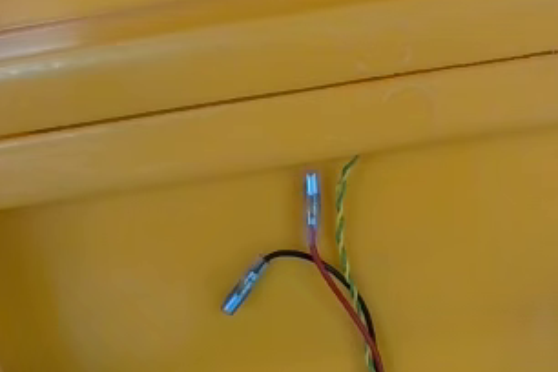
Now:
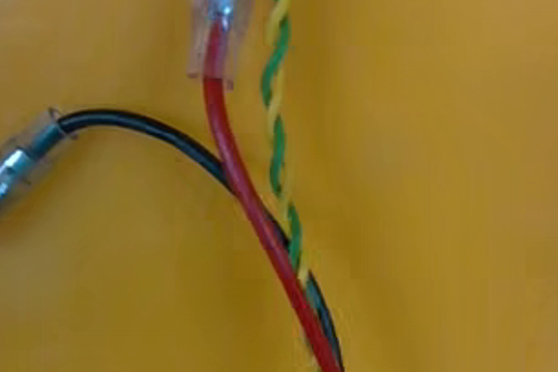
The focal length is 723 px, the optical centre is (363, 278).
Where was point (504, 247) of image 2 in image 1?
[438, 283]
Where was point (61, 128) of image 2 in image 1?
[264, 260]
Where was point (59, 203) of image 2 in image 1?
[265, 288]
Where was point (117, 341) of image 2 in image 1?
[290, 338]
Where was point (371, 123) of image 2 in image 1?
[378, 244]
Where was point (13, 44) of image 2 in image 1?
[246, 235]
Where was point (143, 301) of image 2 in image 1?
[299, 321]
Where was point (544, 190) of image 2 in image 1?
[450, 260]
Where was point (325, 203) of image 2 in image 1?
[365, 275]
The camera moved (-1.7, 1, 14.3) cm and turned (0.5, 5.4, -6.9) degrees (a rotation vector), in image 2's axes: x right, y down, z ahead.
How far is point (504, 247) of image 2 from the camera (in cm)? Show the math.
In image 1: (438, 283)
Lens distortion: small
With the camera's turn undone = (438, 283) rotated by (-0.5, -5.4, 6.9) degrees = (368, 294)
Parallax in x = 368 - 504 = -136 px
Pixels from centre = 368 - 363 = 5 px
Depth = (focal length · move right - pixels from centre · move ahead) / parallax = (723 · (-1.7) - 5 · 14.3) / (-136) = (-1229.1 - 71.5) / (-136) = -1300.6 / (-136) = 9.6 cm
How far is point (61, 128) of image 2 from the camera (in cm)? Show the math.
In image 1: (264, 260)
Lens distortion: small
With the camera's turn undone = (264, 260) rotated by (-0.5, -5.4, 6.9) degrees = (196, 250)
Parallax in x = 196 - 61 = 135 px
Pixels from centre = 196 - 363 = -167 px
Depth = (focal length · move right - pixels from centre · move ahead) / parallax = (723 · (-1.7) - (-167) · 14.3) / 135 = (-1229.1 - (-2388.1)) / 135 = 1159 / 135 = 8.6 cm
